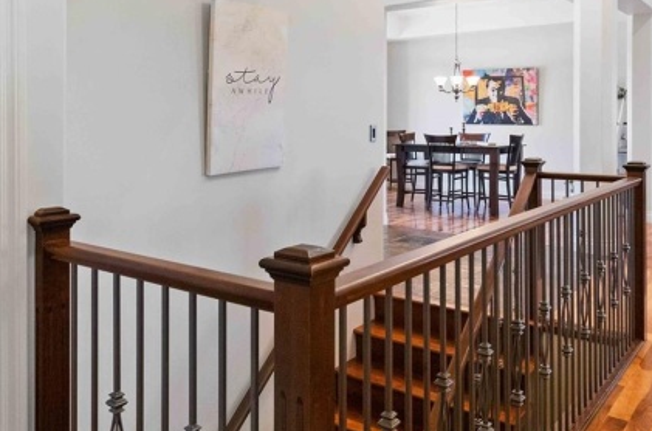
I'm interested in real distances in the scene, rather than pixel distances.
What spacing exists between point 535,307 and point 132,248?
1.65 meters

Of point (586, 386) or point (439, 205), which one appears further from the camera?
point (439, 205)

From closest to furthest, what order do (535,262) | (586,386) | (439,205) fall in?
(535,262) → (586,386) → (439,205)

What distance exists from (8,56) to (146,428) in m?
1.85

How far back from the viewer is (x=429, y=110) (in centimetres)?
1101

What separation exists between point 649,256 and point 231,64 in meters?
4.60

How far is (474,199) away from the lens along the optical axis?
8175 millimetres

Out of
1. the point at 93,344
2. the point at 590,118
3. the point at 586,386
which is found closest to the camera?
the point at 93,344

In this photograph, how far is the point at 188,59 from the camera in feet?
9.35

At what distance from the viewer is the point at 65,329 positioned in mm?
1813

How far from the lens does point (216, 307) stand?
3055mm

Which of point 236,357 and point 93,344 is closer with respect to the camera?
point 93,344

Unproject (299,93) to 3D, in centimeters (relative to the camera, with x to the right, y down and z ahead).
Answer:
(-17, -74, 366)

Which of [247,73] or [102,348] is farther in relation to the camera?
[247,73]

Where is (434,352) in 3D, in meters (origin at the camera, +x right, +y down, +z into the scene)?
(0.62, 0.79, 3.84)

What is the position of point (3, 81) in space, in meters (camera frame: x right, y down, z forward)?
(-0.88, -0.37, 1.58)

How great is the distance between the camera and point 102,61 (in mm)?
2412

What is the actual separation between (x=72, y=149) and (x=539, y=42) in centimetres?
908

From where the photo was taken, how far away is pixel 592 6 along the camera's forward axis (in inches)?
224

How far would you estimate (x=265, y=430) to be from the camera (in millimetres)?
3621

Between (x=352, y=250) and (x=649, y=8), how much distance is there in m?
5.47

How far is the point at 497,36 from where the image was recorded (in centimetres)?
1022

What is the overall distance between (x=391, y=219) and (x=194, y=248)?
160 inches
